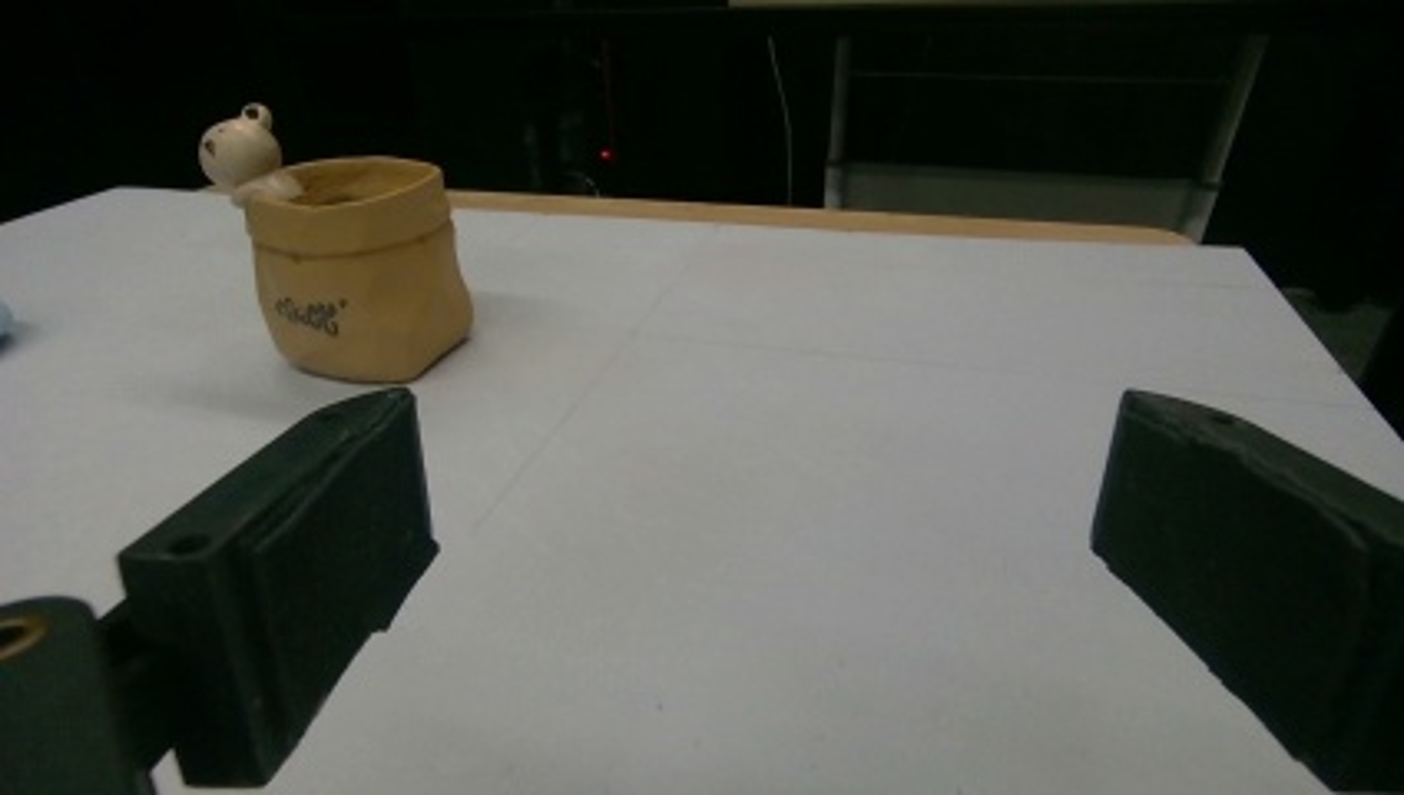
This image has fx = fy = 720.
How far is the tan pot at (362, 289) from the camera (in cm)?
28.4
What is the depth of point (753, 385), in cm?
28.9
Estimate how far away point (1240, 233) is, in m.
1.502
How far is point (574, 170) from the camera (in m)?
2.017
